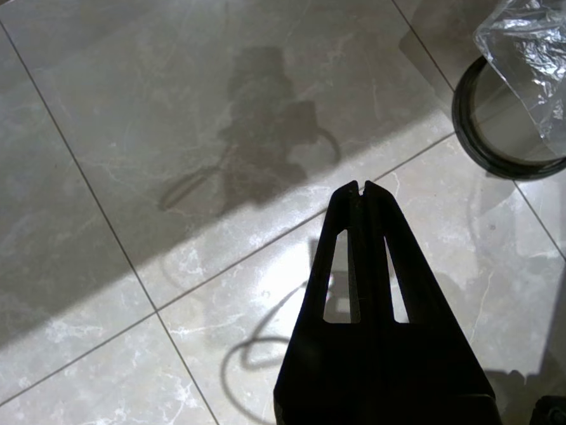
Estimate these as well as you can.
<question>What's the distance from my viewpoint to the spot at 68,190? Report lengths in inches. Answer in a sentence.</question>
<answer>In this image, the depth of the spot at 68,190 is roughly 29.6 inches.</answer>
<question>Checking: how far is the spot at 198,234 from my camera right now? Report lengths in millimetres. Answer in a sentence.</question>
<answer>The spot at 198,234 is at a depth of 715 millimetres.</answer>
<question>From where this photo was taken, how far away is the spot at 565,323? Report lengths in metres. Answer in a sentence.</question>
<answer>The spot at 565,323 lies at roughly 0.625 metres from the camera.</answer>
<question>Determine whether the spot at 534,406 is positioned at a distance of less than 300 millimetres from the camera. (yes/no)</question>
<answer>No</answer>
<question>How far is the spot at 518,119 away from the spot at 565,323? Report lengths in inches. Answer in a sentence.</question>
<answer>A string stretched from the spot at 518,119 to the spot at 565,323 would measure 13.8 inches.</answer>
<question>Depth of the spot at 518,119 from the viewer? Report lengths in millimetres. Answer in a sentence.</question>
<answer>In this image, the depth of the spot at 518,119 is roughly 536 millimetres.</answer>
